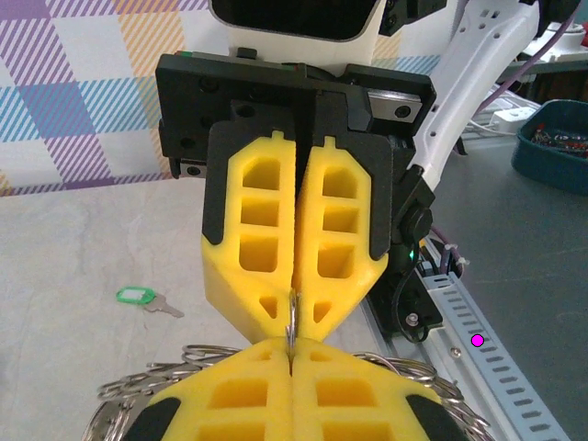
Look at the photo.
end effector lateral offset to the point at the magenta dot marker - right 7.9 in
